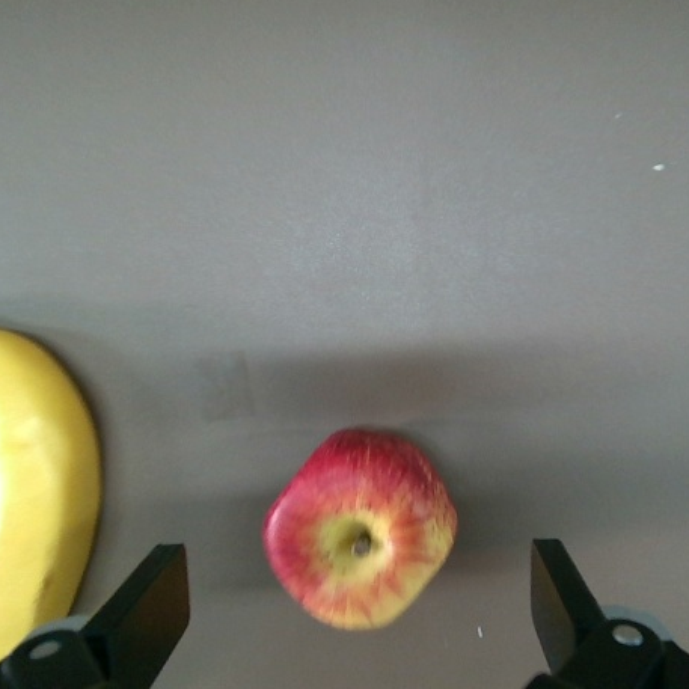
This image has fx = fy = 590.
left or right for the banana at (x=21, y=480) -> Left.
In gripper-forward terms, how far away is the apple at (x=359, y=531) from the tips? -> 5.0 cm.
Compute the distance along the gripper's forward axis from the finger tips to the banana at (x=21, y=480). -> 6.5 cm.
